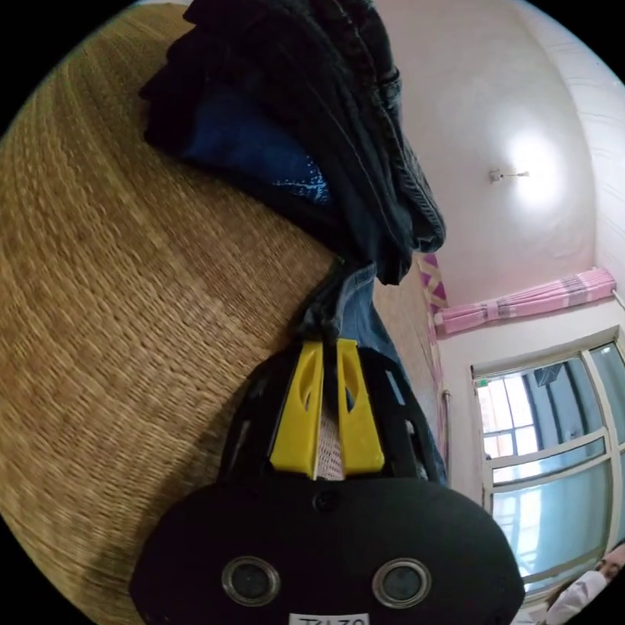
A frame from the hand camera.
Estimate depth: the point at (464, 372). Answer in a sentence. It's 1.570 m away.
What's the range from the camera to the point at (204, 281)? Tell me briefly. Close to 0.126 m.
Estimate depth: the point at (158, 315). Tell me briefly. Close to 0.097 m.
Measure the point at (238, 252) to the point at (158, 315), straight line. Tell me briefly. Roughly 0.077 m.
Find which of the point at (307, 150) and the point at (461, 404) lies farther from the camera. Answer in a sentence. The point at (461, 404), it's more distant.
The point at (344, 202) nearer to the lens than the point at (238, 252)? no
